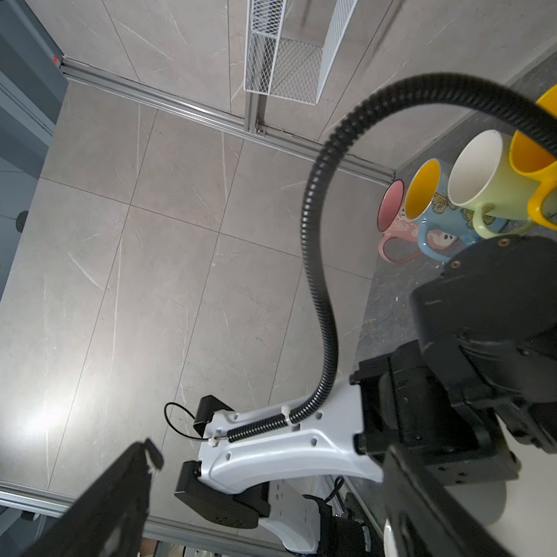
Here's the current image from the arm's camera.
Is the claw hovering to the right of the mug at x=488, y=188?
No.
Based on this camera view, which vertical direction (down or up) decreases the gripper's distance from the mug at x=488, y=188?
Up.
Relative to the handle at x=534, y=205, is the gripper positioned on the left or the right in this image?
Left.
